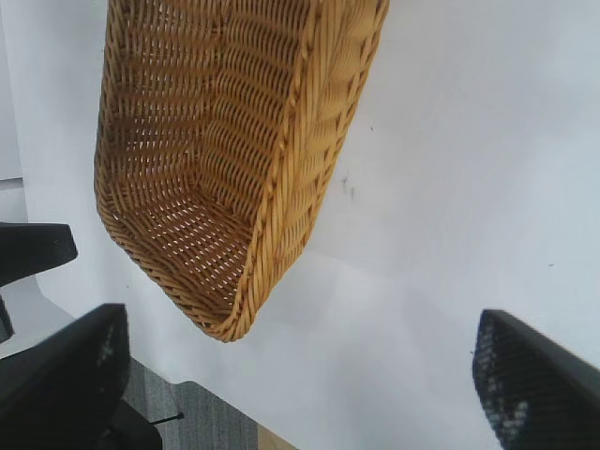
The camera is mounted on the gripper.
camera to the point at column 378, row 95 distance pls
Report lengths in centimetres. 29.6 cm
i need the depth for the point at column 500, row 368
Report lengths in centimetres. 10.9 cm
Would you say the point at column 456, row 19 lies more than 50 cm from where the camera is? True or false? false
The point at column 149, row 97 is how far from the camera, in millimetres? 345 mm
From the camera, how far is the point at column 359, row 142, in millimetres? 309 mm
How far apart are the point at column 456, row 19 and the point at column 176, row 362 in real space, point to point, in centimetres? 40.3 cm
